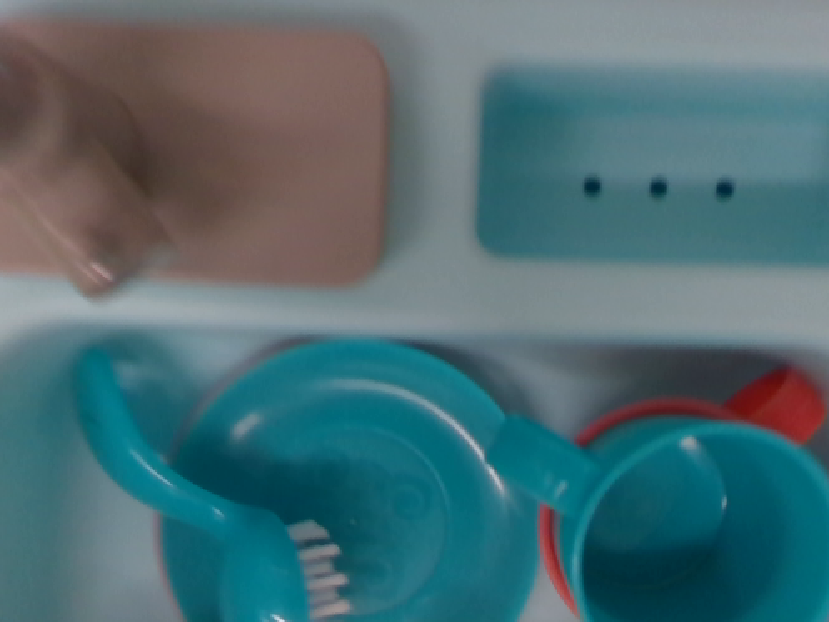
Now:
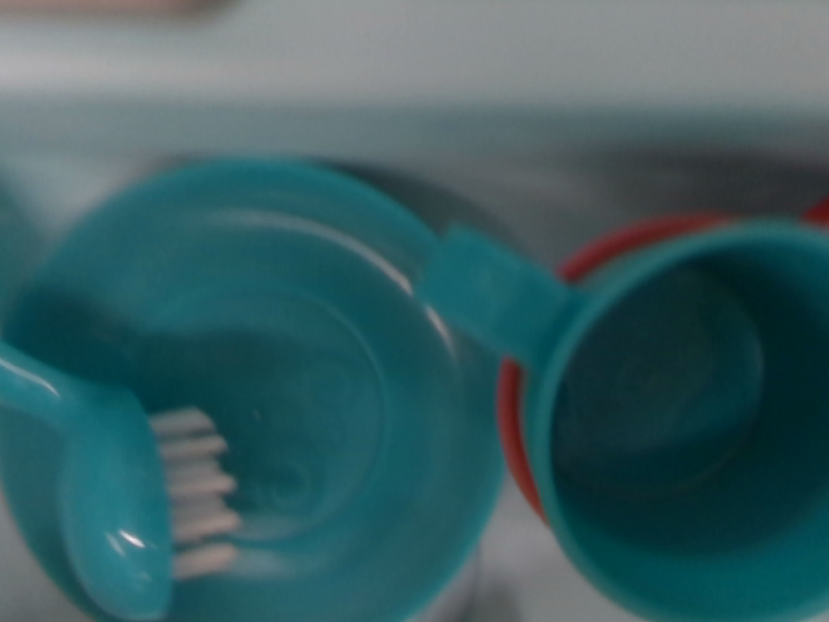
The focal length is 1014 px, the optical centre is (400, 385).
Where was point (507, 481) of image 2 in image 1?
[542, 576]
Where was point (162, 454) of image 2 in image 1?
[300, 558]
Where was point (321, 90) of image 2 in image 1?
[425, 325]
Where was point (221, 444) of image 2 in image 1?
[336, 549]
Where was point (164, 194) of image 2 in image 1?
[292, 365]
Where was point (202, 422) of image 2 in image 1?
[320, 532]
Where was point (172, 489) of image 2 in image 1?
[308, 584]
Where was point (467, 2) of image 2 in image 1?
[524, 275]
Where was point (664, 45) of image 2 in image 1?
[652, 303]
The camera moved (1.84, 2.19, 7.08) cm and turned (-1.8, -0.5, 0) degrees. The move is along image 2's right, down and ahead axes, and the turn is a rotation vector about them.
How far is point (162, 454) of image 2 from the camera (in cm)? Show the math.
In image 1: (300, 558)
Lens distortion: small
Without the rotation = (300, 558) rotated by (1.8, 0.5, 0) degrees = (309, 525)
Parallax in x = 309 - 162 = 147 px
Pixels from centre = 309 - 400 = -91 px
Depth = (focal length · move right - pixels from centre · move ahead) / parallax = (1014 · 1.84 - (-91) · 7.08) / 147 = (1865.76 - (-644.28)) / 147 = 2510.04 / 147 = 17.1 cm
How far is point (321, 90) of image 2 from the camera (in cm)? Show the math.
In image 1: (425, 325)
Lens distortion: small
Without the rotation = (425, 325) rotated by (1.8, 0.5, 0) degrees = (434, 293)
Parallax in y = 293 - 90 = 203 px
Pixels from centre = 293 - 385 = -92 px
Depth = (focal length · move down - pixels from centre · move ahead) / parallax = (1014 · 2.19 - (-92) · 7.08) / 203 = (2220.66 - (-651.36)) / 203 = 2872.02 / 203 = 14.1 cm
